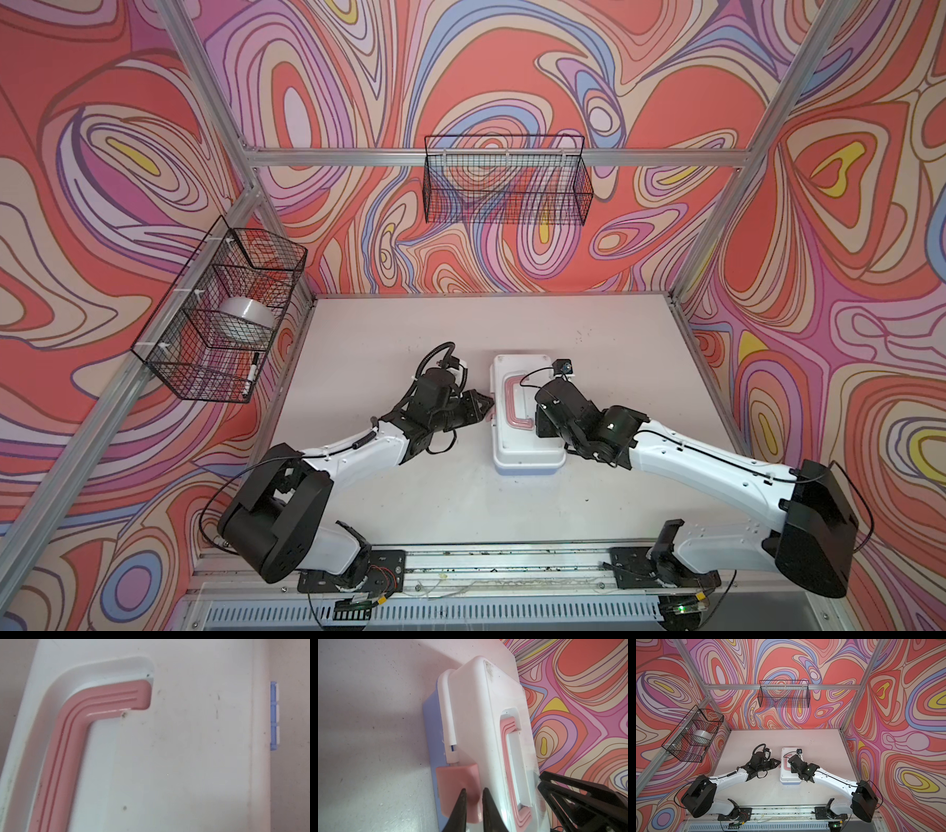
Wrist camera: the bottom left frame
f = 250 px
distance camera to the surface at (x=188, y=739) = 0.116 metres
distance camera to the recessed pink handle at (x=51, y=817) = 0.127 metres
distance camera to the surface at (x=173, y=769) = 0.113 metres
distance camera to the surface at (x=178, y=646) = 0.135 metres
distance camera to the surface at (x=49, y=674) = 0.151 metres
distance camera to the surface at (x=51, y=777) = 0.134 metres
